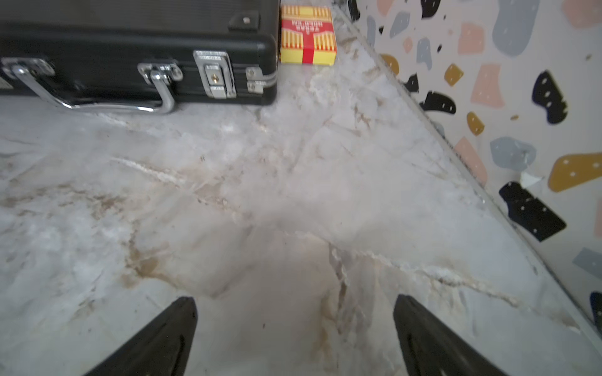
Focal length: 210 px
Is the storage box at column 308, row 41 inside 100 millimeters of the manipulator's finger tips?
No
